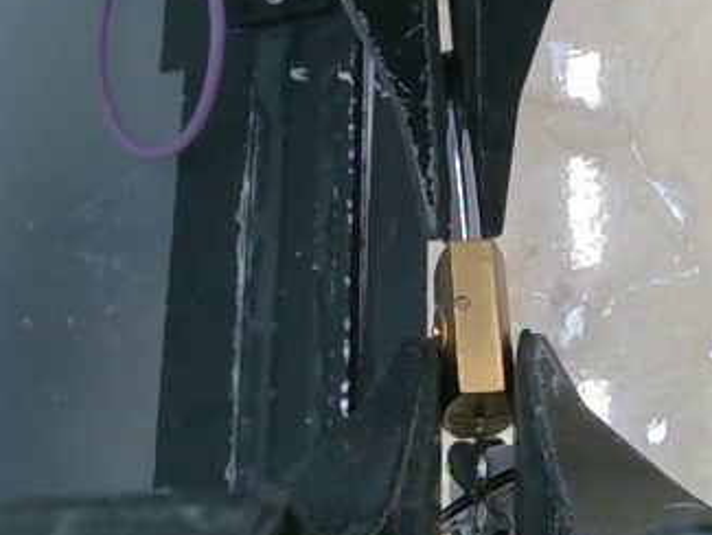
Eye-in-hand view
Camera-to-surface at (200, 16) range? Tell me briefly. Answer: 51 cm.
Find which of the surface at (590, 64) and the surface at (143, 1) lies farther from the camera. Answer in a sentence. Answer: I think the surface at (143, 1).
Depth comparison between the surface at (476, 485) and the surface at (629, 262): which is farther? Answer in a sentence. Answer: The surface at (629, 262) is more distant.
Is the surface at (382, 246) at less than 80 cm from the camera? Yes or no? Answer: yes
I'd like the distance from the camera to the surface at (461, 294). Answer in a sentence. Answer: I'd estimate 14 cm.
